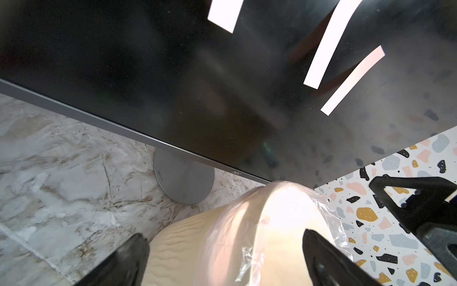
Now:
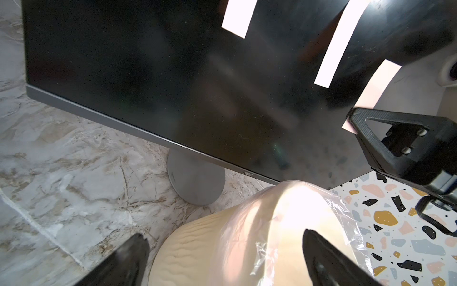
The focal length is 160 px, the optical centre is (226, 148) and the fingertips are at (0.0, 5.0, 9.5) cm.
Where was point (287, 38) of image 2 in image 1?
[277, 36]
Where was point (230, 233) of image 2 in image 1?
[216, 236]
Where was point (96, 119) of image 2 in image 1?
[74, 115]
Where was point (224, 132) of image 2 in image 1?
[212, 131]
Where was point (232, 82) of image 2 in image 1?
[222, 79]
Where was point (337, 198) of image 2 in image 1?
[323, 198]
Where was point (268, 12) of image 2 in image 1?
[258, 6]
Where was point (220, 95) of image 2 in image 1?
[209, 93]
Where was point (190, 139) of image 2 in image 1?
[176, 137]
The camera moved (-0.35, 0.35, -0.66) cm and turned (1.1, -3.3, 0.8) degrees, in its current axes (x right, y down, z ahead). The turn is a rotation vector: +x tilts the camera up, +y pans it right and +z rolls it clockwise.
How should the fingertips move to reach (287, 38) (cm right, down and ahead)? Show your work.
Match in image 1: (277, 36)
Lens distortion: small
With the camera's turn undone = (277, 36) rotated by (-1.1, 3.3, -0.8) degrees = (285, 38)
Parallax in x = 285 − 287 = -2 px, too small to triangulate
Depth by eye ≈ 14.7 cm
Right of the camera ≈ 5.6 cm
Down from the camera ≈ -9.4 cm
From the fingertips = (right, down, depth) − fingertips = (5.6, -9.4, 14.7) − (0.0, 5.0, 9.5) = (5.6, -14.4, 5.2) cm
Between the fingers? no
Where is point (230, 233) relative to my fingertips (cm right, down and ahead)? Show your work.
Match in image 1: (216, 236)
Lens distortion: small
With the camera's turn undone = (216, 236) rotated by (-1.1, 3.3, -0.8) degrees = (226, 240)
Parallax in y = 240 − 233 = 7 px, too small to triangulate
Depth by eye ≈ 17.3 cm
Right of the camera ≈ 0.5 cm
Down from the camera ≈ 8.6 cm
From the fingertips = (right, down, depth) − fingertips = (0.5, 8.6, 17.3) − (0.0, 5.0, 9.5) = (0.5, 3.6, 7.8) cm
Between the fingers? no
